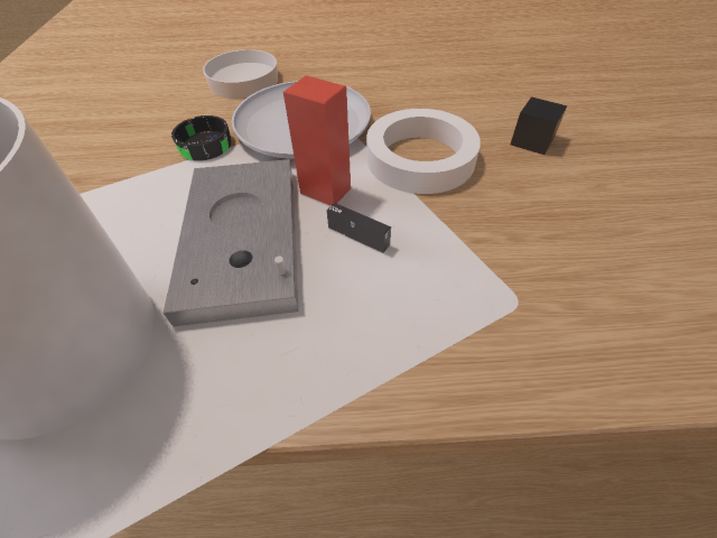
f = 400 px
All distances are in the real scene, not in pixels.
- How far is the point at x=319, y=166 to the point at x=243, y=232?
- 0.08 m.
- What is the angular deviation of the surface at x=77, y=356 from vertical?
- 1°.
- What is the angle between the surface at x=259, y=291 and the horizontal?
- 0°.
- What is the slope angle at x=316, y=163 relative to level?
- 90°.
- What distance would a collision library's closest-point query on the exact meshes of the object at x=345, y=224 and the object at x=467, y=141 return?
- 0.06 m.
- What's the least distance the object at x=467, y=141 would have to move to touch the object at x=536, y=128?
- 0.04 m.
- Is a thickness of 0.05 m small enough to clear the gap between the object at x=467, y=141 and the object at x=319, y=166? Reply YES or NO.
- NO.
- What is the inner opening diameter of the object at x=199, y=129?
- 0.05 m.
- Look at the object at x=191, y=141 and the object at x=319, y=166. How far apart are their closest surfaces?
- 0.11 m.
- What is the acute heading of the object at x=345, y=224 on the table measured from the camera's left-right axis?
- 33°.
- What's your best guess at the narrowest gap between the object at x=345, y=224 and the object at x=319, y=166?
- 0.02 m.
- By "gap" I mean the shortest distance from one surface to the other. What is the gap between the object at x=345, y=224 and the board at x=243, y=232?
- 0.03 m.
